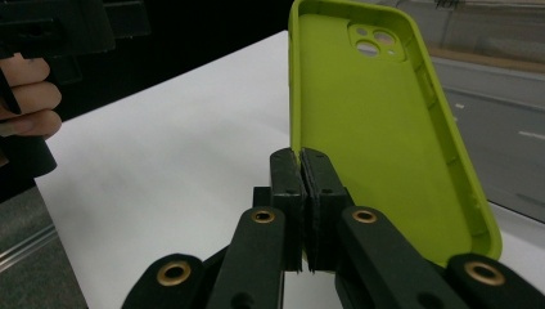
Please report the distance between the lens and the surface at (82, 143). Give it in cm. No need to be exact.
Looks like 34 centimeters.
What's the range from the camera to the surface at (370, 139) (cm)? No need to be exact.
I'd say 17 centimeters.
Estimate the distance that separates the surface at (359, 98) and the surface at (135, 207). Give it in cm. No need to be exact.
My estimate is 21 centimeters.
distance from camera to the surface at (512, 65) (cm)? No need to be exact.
Roughly 29 centimeters from the viewpoint.
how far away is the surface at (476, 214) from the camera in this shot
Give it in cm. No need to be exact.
12 centimeters.
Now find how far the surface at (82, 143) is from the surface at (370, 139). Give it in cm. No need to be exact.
Straight line: 34 centimeters.
